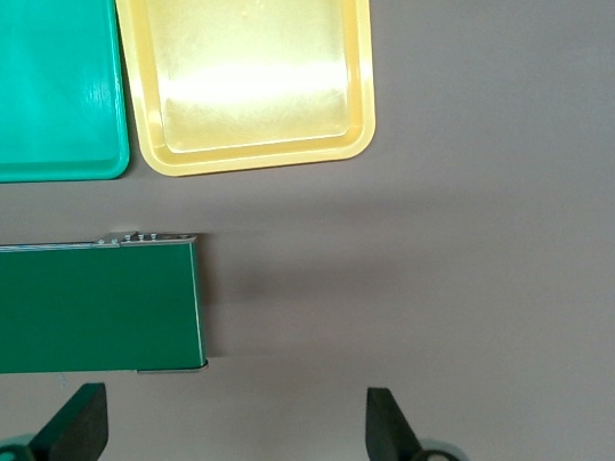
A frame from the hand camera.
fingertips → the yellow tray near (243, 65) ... 42.3 centimeters
